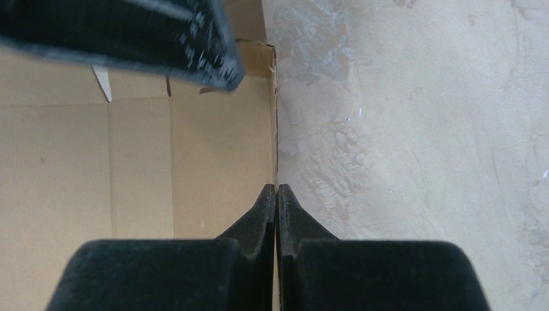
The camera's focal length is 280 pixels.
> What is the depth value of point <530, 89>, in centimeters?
26.1 cm
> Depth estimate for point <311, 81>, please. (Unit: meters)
0.237 m
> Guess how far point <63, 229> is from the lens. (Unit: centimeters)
22.5 cm
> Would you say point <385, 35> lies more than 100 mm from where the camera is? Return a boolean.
true
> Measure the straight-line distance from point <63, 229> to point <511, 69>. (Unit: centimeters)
41.3 cm
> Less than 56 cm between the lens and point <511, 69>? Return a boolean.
true
